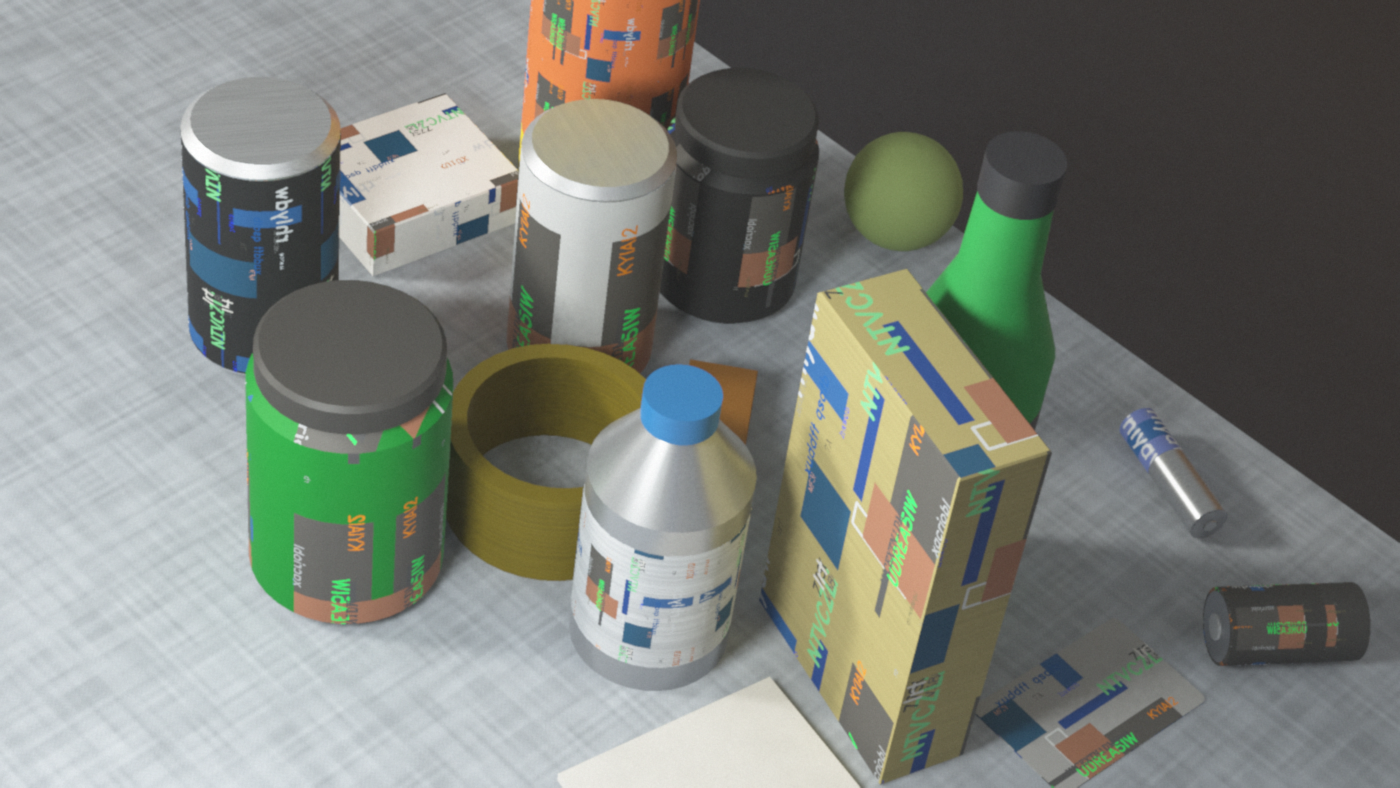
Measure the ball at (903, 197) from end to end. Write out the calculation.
Actual size: about 5.6 cm
Opposite edges: (903, 132), (903, 250)
Size in pixels = 250 - 132 = 118 px
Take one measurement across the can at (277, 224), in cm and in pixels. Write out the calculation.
Actual size: about 6.4 cm
Opposite edges: (185, 228), (339, 222)
Size in pixels = sqrt((339 - 185)^2 + (228 - 222)^2) = 154 px
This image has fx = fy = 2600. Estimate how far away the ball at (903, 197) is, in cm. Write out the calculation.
Distance from the camera = focal length * actual size / size in pixels = 2600 * 5.6 / 118 = 123.4 cm
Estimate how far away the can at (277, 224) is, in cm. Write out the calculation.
Distance from the camera = focal length * actual size / size in pixels = 2600 * 6.4 / 154 = 108.1 cm
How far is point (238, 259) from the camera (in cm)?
109.4
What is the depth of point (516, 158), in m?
1.273
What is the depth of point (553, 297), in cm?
111.9
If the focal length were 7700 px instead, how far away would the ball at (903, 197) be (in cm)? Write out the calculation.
Distance from the camera = focal length * actual size / size in pixels = 7700 * 5.6 / 118 = 365.4 cm
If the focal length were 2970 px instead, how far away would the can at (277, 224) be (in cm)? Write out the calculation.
Distance from the camera = focal length * actual size / size in pixels = 2970 * 6.4 / 154 = 123.4 cm
